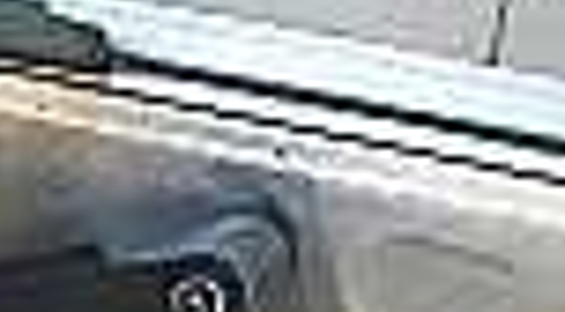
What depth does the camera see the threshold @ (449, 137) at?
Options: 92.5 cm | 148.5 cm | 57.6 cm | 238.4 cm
92.5 cm
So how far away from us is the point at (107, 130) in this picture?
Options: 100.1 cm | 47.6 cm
100.1 cm
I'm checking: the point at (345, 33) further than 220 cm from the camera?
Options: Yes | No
No
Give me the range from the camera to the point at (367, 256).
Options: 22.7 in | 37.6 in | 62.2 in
37.6 in
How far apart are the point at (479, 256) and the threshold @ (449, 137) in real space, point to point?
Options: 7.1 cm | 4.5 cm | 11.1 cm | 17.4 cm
17.4 cm
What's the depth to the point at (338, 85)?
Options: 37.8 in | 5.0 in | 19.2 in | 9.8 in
37.8 in
